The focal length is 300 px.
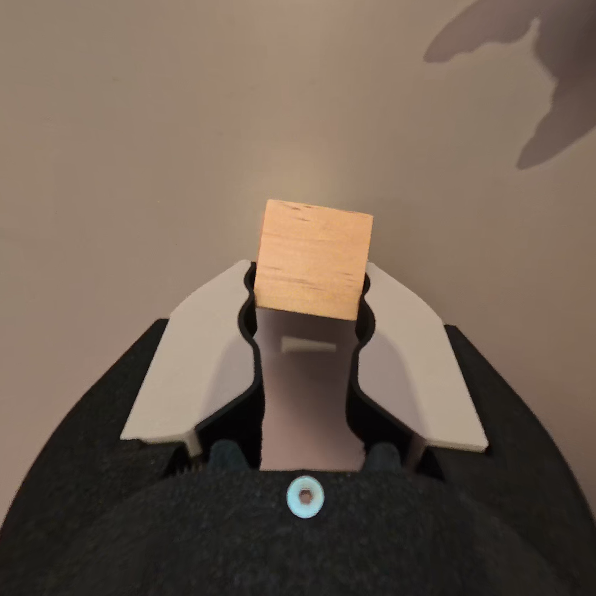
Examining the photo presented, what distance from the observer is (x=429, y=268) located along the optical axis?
206mm

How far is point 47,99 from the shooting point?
205 mm

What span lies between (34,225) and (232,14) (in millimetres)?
194

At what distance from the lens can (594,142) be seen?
0.656 ft

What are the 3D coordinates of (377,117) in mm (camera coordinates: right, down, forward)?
(56, -124, 202)

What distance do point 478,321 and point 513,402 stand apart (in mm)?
157

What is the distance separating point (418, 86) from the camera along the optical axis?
20.1 centimetres

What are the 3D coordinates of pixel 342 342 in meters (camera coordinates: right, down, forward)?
(0.031, 0.030, 0.209)

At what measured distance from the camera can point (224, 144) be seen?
8.06 inches

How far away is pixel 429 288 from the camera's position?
0.206m

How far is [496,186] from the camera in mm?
203

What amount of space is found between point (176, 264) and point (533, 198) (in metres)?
0.251

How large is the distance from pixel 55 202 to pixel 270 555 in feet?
0.815

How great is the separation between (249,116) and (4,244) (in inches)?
7.25

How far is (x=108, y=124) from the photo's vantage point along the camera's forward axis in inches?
8.09

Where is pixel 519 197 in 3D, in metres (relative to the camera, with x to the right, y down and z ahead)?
(0.154, -0.070, 0.203)

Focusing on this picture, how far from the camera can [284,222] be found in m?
0.107
